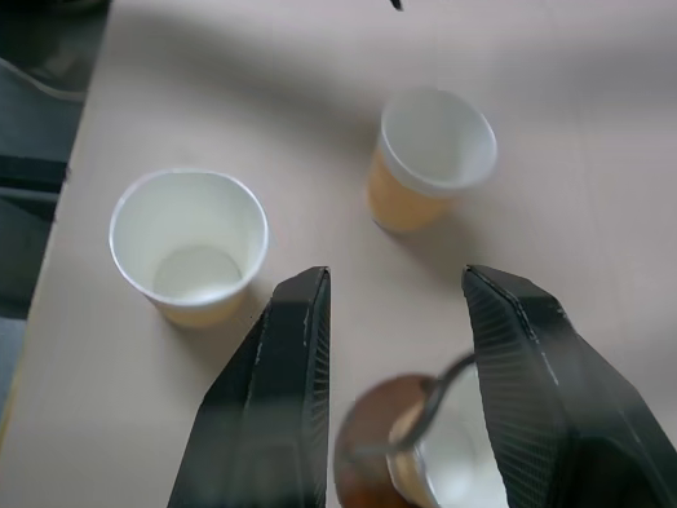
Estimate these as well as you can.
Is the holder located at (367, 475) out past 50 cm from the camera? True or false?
false
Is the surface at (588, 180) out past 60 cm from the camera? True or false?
false
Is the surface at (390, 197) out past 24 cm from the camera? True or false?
true
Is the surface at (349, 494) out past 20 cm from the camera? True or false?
true
